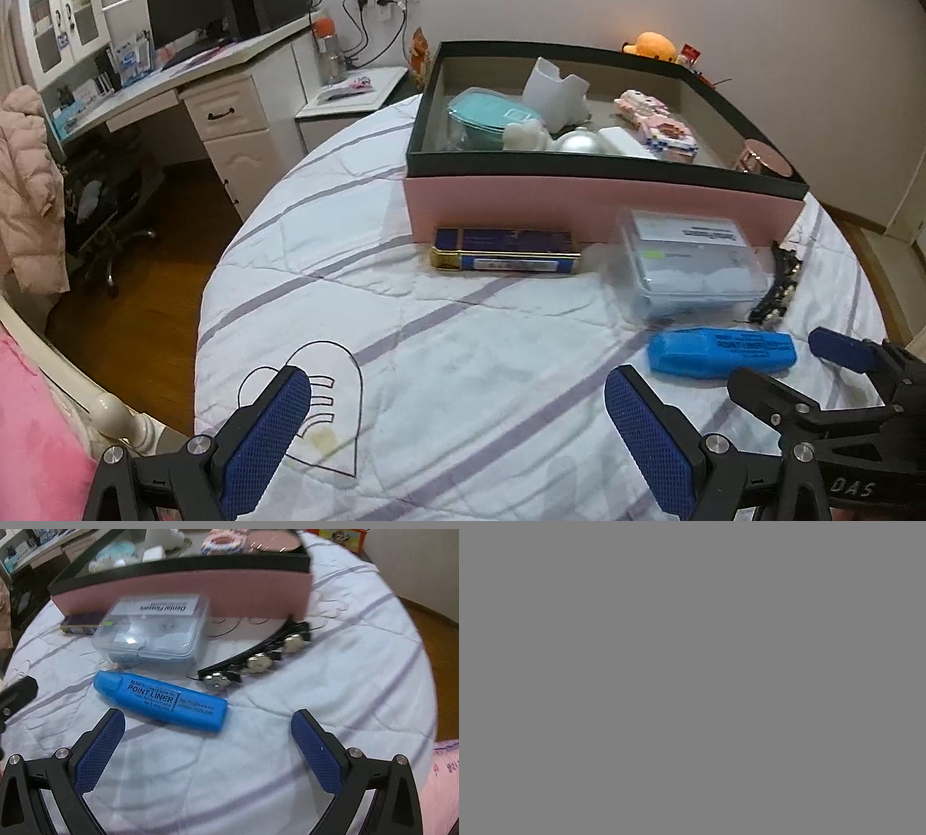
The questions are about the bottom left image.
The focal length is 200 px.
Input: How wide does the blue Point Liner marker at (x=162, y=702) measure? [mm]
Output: 25 mm
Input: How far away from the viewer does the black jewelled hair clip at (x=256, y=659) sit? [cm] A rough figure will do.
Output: 13 cm
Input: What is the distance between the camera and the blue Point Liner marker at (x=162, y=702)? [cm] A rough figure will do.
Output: 12 cm
